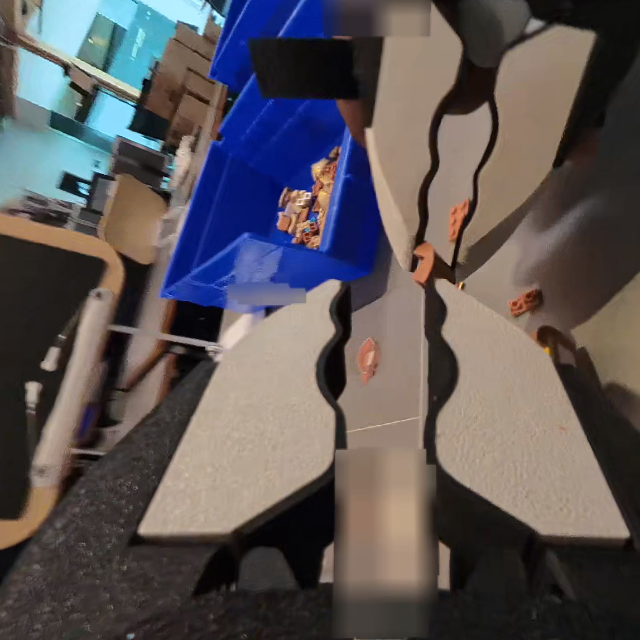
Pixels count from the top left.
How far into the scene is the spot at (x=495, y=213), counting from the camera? 154 millimetres.
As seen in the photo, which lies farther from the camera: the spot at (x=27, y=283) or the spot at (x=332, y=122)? The spot at (x=27, y=283).
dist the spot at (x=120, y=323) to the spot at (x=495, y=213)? 2539 millimetres.
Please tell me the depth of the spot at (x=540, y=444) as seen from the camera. 70 millimetres.
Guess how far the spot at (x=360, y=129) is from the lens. 208 millimetres.
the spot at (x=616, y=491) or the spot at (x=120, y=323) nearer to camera The spot at (x=616, y=491).
